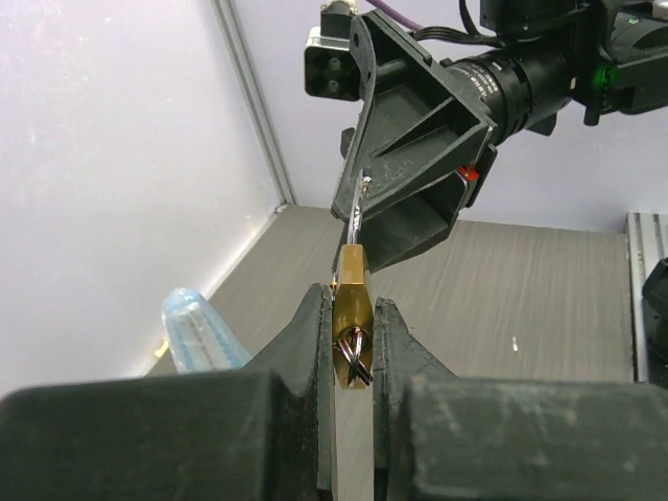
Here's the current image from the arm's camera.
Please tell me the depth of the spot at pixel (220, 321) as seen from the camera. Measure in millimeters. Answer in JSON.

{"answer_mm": 593}

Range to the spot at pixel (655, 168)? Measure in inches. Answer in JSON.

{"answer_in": 28.3}

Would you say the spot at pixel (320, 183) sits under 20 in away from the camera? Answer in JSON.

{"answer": false}

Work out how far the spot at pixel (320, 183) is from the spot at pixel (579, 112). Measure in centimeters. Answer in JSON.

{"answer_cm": 55.6}

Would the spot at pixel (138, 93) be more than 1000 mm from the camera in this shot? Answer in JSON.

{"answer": false}

